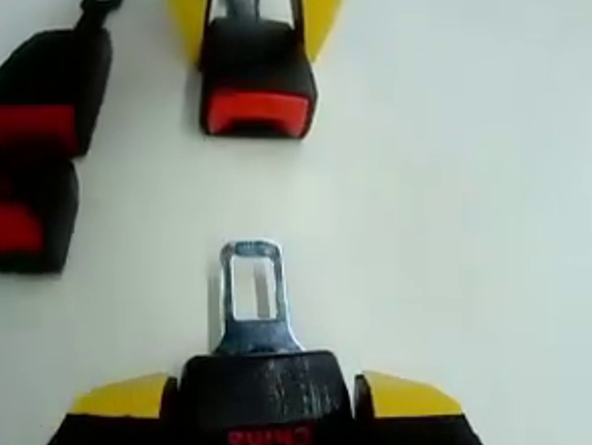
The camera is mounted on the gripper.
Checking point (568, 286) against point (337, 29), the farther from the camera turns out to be point (337, 29).
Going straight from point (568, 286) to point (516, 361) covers 66 mm.
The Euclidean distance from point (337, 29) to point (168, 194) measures 183 mm.
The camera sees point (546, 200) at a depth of 236 mm.
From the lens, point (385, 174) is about 213 mm away.
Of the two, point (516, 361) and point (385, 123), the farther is point (385, 123).
